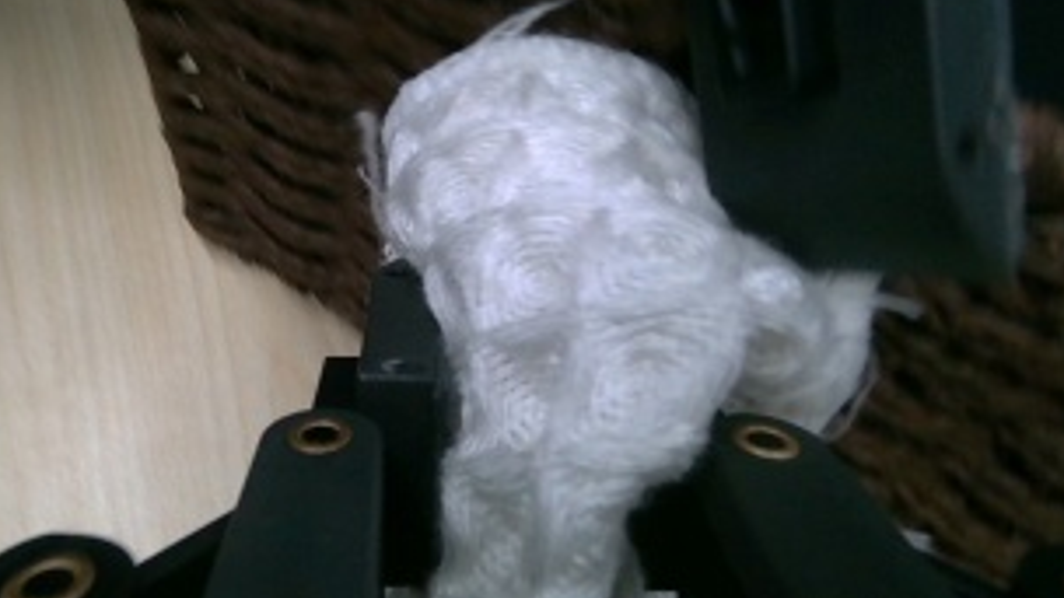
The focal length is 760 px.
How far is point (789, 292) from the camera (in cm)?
6.5
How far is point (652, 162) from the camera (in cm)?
6.6
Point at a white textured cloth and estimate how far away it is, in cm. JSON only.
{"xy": [631, 319], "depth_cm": 6.4}
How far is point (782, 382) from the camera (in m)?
0.076
